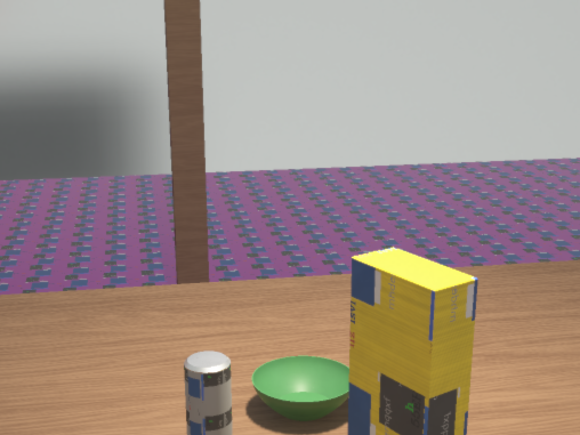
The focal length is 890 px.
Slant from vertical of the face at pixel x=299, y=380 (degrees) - 43°
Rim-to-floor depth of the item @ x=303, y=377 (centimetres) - 4cm
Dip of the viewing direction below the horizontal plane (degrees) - 16°
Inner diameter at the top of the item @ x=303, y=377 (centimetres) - 13cm
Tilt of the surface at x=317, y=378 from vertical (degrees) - 41°
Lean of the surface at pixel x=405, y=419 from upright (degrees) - 0°
